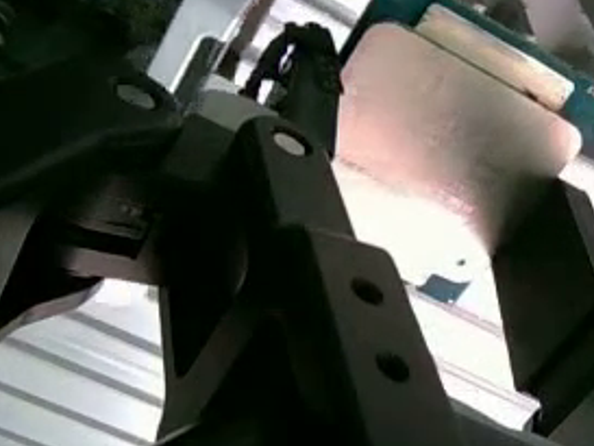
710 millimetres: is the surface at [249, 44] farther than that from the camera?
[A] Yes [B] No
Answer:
B
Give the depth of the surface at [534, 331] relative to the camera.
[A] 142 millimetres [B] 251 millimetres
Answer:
A
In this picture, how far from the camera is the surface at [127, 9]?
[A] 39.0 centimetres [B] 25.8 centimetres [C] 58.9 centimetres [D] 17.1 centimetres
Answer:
A
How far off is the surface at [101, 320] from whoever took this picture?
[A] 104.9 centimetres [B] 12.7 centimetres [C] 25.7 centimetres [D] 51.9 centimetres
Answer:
D
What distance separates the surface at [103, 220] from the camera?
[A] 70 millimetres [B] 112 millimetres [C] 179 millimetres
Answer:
B
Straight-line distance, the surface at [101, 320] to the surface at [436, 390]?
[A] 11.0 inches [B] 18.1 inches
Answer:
B
